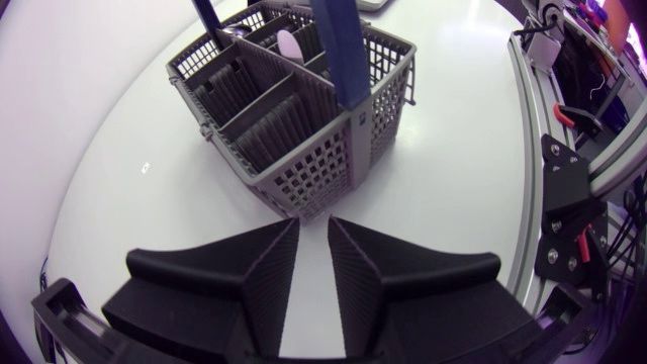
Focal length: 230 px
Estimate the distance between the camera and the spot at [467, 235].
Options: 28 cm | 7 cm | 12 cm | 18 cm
18 cm

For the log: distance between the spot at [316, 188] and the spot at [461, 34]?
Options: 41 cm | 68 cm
41 cm

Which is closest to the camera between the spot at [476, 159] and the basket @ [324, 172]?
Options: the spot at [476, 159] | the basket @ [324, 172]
the basket @ [324, 172]

